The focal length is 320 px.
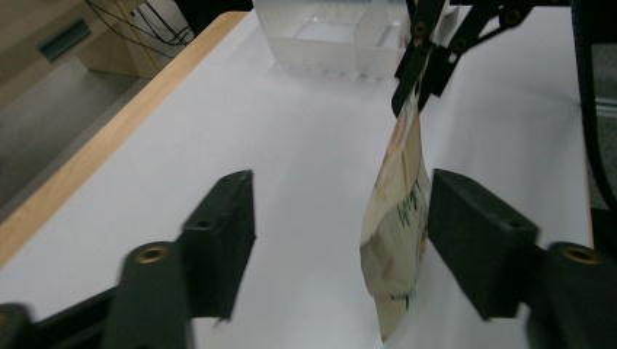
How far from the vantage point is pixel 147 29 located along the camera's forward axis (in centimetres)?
153.6

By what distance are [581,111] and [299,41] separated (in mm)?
318

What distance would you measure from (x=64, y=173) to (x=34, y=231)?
3.45 inches

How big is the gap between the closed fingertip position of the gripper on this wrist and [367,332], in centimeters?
16.1

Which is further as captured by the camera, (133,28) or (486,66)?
(133,28)

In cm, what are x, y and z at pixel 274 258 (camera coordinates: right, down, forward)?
(-3.0, 7.3, 27.7)

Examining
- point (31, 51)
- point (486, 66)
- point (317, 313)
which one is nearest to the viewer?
point (317, 313)

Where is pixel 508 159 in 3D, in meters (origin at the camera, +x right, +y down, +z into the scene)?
(0.189, -0.014, 0.297)

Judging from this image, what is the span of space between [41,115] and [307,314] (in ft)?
6.399

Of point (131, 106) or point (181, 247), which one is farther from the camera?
point (131, 106)

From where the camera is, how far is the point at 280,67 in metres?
0.449

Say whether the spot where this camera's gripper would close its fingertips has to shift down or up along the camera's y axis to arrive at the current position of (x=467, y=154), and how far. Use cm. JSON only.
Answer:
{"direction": "up", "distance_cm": 2.7}

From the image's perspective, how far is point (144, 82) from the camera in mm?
1623

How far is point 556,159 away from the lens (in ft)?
0.946

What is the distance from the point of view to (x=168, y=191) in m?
0.344

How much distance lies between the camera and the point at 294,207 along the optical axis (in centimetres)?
30.5

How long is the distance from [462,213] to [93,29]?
1.653 metres

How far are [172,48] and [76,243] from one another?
1595mm

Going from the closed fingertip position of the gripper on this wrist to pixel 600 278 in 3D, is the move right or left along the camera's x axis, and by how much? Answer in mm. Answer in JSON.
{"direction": "right", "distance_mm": 44}

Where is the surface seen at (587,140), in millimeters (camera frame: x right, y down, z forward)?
(273, -34, 307)

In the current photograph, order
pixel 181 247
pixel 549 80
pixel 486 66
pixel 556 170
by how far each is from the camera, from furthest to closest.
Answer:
pixel 486 66, pixel 549 80, pixel 556 170, pixel 181 247

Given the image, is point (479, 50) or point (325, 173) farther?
point (479, 50)

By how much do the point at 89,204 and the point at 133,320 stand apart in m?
0.372

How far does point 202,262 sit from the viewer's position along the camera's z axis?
0.234 feet

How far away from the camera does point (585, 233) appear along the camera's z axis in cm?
24.6

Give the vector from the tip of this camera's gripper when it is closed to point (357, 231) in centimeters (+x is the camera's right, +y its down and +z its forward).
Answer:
(3.3, 4.3, 16.4)

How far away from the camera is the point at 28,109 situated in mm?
1637
